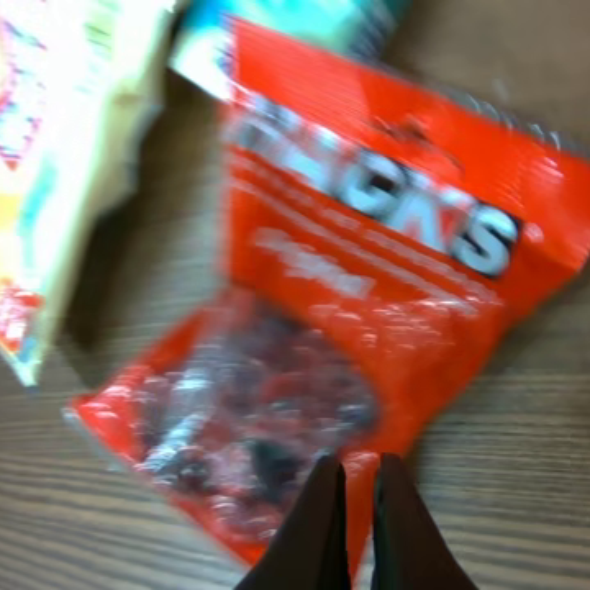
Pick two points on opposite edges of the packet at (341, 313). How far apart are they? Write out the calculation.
Real size ~ 14.2 cm
Edge pixels: (236, 553), (438, 94)
Apparent size = sqrt((438 - 236)**2 + (553 - 94)**2) = 501 px
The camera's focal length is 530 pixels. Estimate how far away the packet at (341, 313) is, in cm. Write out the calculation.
Depth = focal length * real size / apparent size = 530 * 14.2 / 501 = 15.0 cm
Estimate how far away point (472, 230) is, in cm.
14.0
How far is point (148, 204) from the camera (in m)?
0.214
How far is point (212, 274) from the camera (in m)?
0.203
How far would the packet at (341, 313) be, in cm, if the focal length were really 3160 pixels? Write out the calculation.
Depth = focal length * real size / apparent size = 3160 * 14.2 / 501 = 89.6 cm
